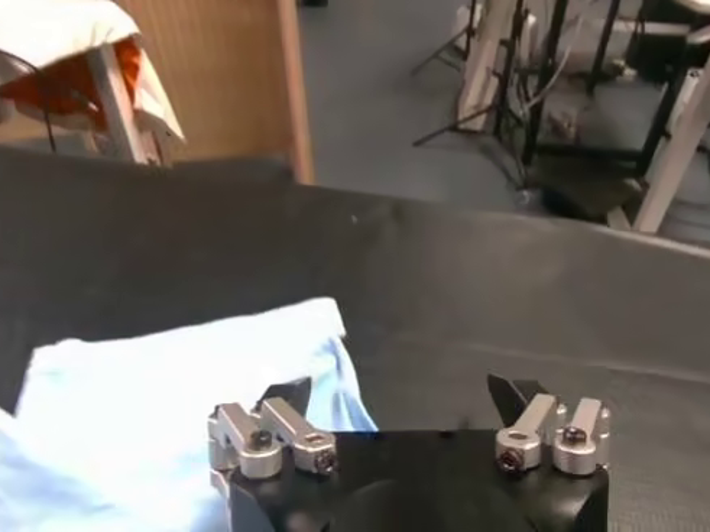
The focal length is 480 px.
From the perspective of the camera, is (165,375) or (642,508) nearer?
(642,508)

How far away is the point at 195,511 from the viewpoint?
0.677 ft

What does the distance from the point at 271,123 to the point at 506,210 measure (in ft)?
3.19

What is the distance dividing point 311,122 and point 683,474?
7.984 ft

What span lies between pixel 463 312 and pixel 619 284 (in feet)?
0.36

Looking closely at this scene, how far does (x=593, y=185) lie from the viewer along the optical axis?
6.209 feet

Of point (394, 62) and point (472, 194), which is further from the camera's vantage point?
point (394, 62)

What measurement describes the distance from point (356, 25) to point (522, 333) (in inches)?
161.45

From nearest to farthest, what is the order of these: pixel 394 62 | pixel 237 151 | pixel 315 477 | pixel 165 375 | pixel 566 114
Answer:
pixel 315 477 < pixel 165 375 < pixel 237 151 < pixel 566 114 < pixel 394 62

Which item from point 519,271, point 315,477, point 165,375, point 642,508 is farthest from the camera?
point 519,271

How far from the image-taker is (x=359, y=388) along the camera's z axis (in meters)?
0.25

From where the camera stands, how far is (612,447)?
0.22m

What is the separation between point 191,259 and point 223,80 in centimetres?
157.2

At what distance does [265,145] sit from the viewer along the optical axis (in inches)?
75.42

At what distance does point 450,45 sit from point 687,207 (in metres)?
1.93

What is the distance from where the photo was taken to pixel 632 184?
1.90m

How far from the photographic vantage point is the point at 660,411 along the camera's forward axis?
23.2 centimetres

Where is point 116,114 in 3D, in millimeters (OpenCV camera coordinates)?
(-511, -324, 1047)

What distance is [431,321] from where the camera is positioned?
0.926 ft

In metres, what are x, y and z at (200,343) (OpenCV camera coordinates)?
(-0.084, 0.042, 0.264)

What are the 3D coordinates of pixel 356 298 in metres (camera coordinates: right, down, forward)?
(0.001, 0.020, 0.299)

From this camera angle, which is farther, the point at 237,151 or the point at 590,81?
the point at 590,81

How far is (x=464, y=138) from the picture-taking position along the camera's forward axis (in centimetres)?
231.2
